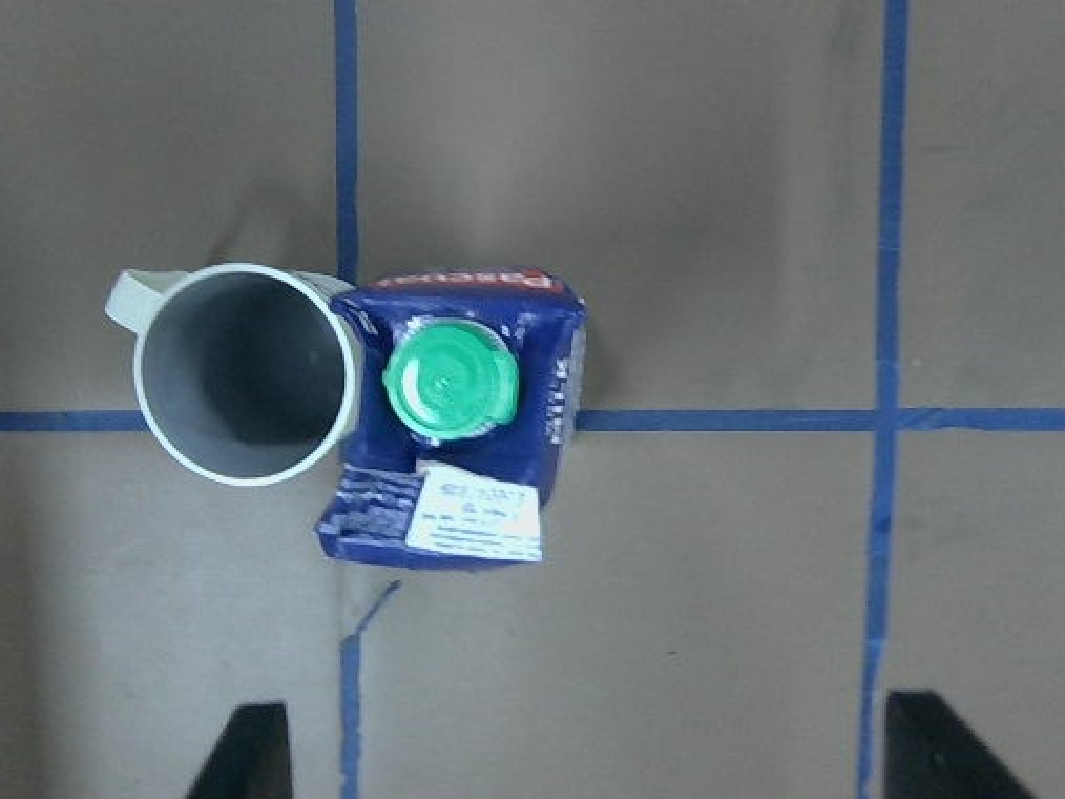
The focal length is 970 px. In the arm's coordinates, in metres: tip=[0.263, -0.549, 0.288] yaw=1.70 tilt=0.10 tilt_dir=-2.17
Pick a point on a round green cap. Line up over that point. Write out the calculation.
Round green cap: pixel (450, 377)
Where the gripper would land: (586, 475)
Offset right in the picture ≈ -0.033 m
Offset up in the picture ≈ 0.054 m
Picture right, in the arm's axes = (cos(yaw), sin(yaw)) = (cos(1.70), sin(1.70)) = (-0.129, 0.992)
Picture up, in the arm's axes = (-sin(yaw), cos(yaw)) = (-0.992, -0.129)
Move = offset right × picture right + offset up × picture up = -0.033 × (-0.129, 0.992) + 0.054 × (-0.992, -0.129) = (-0.049, -0.040) m
New position = tip + move = (0.263, -0.549) + (-0.049, -0.040) = (0.214, -0.589) m
Distance to move = √((-0.049)² + (-0.040)²) = 0.063 m
Lined up before moving (within 0.02 m)? 0.063 ≥ 0.02, so no
